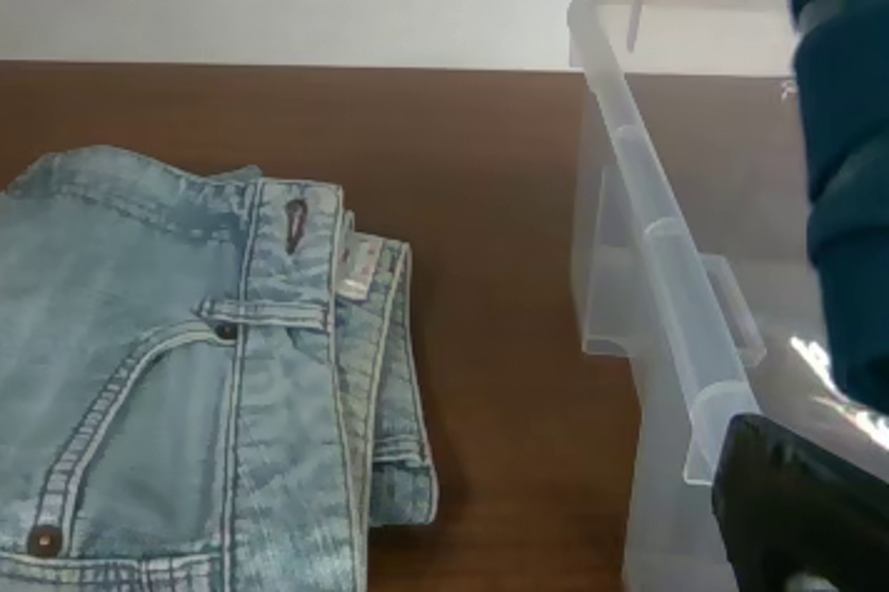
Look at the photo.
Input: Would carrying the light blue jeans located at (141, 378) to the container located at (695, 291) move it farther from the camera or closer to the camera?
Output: closer
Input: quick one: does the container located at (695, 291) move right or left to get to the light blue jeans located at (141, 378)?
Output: left
